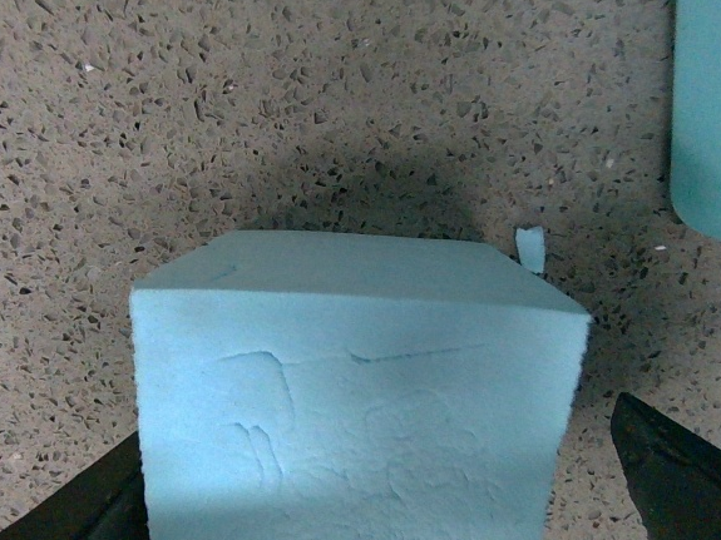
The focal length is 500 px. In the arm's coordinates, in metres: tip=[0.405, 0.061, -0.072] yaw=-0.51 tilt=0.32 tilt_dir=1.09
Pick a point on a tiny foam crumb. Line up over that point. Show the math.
Tiny foam crumb: at (532, 247)
Going straight down, the gripper lands at: (394, 406)
Gap right in the picture ≈ 0.031 m
Gap up in the picture ≈ 0.030 m
Picture right, in the arm's axes = (cos(yaw), sin(yaw)) = (cos(-0.51), sin(-0.51)) = (0.873, -0.488)
Picture up, in the arm's axes = (-sin(yaw), cos(yaw)) = (0.488, 0.873)
Move = gap right × picture right + gap up × picture up = 0.031 × (0.873, -0.488) + 0.030 × (0.488, 0.873) = (0.042, 0.011) m
Goal = tip + move = (0.405, 0.061) + (0.042, 0.011) = (0.447, 0.072) m
Distance to move = √(0.042² + 0.011²) = 0.043 m
Already lined up (within 0.02 m)? 0.043 ≥ 0.02, so no
